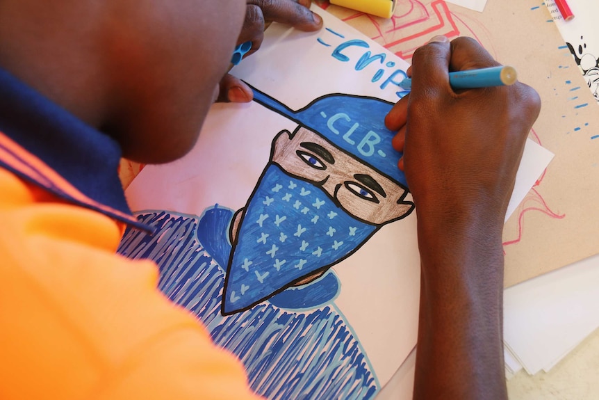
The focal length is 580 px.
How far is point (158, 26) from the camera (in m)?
0.292
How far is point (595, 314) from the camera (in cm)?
37.7
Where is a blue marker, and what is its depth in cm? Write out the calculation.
Position in the image: (476, 78)
Opposite edges: (399, 85), (515, 75)
Size in the image = sqrt((515 - 399)^2 + (85 - 75)^2) = 116 px
Physical size ≈ 7.0 cm
Distance = focal length * physical size / size in the image = 580 * 7.0 / 116 = 35.0 cm
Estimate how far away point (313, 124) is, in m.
0.425
